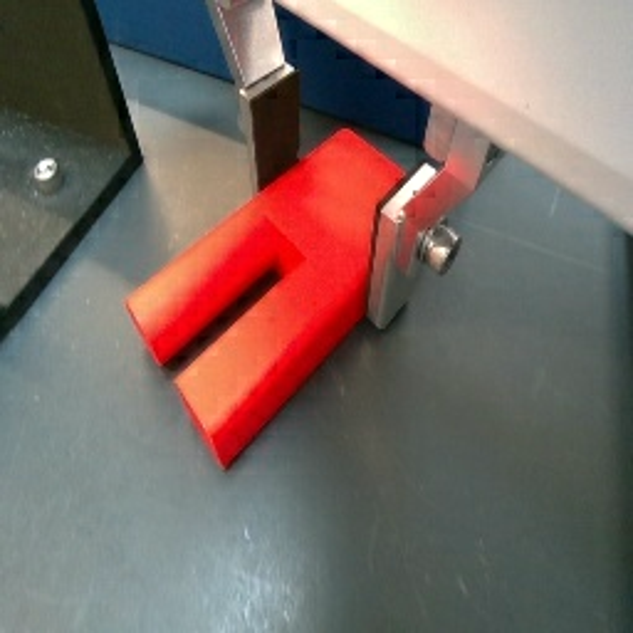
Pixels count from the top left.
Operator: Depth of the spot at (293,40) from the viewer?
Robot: 18.2 centimetres
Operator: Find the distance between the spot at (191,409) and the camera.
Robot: 11.1 centimetres
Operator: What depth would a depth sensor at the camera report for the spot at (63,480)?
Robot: 11.4 centimetres
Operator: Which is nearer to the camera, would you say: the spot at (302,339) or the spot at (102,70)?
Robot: the spot at (302,339)
